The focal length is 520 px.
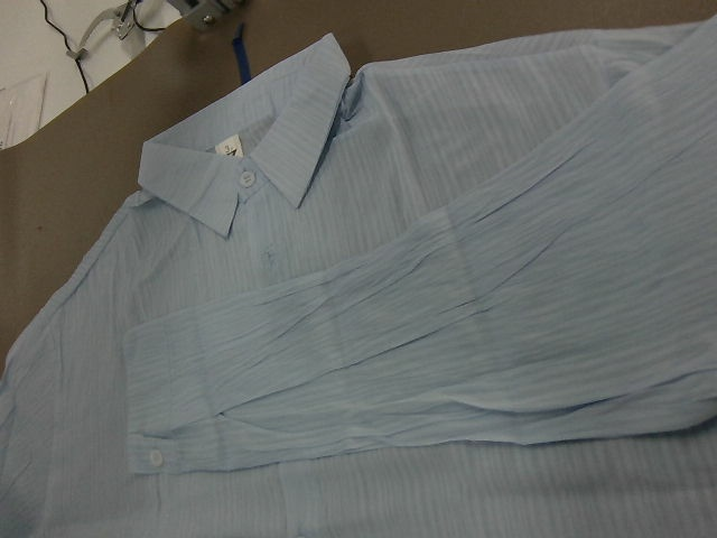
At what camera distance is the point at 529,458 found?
10.55 inches

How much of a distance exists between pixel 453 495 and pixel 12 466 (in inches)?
16.65

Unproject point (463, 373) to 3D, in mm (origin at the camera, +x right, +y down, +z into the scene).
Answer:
(58, 60, 293)

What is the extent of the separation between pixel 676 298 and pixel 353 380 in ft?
0.60

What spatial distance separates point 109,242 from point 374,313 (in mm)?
280

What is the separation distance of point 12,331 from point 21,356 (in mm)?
37

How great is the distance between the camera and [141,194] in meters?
0.45

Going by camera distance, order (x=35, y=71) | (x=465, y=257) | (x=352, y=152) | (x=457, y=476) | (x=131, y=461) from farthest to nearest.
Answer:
1. (x=35, y=71)
2. (x=131, y=461)
3. (x=352, y=152)
4. (x=465, y=257)
5. (x=457, y=476)

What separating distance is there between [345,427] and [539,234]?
16.3cm

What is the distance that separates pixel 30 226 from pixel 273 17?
1.100ft

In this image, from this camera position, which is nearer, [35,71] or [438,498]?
[438,498]

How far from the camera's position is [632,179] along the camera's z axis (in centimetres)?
26.8

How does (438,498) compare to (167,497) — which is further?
(167,497)

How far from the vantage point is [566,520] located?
0.26m

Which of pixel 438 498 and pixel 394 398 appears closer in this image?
pixel 438 498

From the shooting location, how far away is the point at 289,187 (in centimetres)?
37.8

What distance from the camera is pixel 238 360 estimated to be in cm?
37.1

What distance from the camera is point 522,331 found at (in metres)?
0.28

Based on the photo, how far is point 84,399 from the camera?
0.45m

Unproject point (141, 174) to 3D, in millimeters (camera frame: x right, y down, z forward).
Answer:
(-191, -81, 453)

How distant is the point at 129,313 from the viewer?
1.434 feet

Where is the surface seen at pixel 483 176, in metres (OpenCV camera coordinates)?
(0.074, -0.054, 0.311)

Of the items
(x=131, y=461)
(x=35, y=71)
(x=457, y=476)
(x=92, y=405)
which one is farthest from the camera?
(x=35, y=71)
